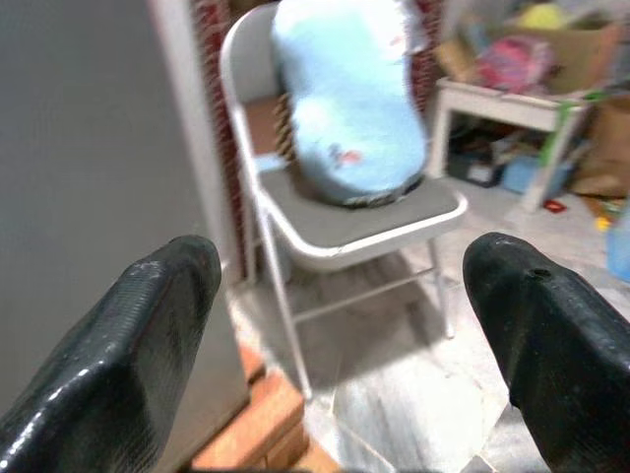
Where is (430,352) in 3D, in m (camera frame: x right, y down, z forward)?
(0.305, 0.307, 1.065)

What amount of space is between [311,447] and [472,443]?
358mm

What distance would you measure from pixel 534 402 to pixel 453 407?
98.8cm

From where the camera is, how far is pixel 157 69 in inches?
14.77

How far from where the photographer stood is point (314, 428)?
920 mm

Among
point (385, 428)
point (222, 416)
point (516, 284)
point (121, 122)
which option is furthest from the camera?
point (385, 428)

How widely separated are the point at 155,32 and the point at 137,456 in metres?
0.39

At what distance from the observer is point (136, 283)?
7.0 centimetres

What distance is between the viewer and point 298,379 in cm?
101.3

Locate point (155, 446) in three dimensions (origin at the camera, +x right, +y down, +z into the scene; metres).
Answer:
(-0.029, 0.037, 0.071)

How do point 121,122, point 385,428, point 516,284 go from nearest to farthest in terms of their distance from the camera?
1. point 516,284
2. point 121,122
3. point 385,428

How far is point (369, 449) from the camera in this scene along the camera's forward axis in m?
0.88

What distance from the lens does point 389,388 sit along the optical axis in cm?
98.8

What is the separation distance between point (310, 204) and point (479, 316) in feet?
2.60

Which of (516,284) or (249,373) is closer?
(516,284)

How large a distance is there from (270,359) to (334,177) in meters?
0.53

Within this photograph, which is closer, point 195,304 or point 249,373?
point 195,304

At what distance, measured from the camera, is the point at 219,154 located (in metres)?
1.02

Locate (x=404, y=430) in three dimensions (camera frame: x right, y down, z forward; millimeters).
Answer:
(200, 440, 907)

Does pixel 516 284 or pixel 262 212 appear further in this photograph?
pixel 262 212

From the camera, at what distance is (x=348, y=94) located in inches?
33.08

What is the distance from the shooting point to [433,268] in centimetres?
105.4
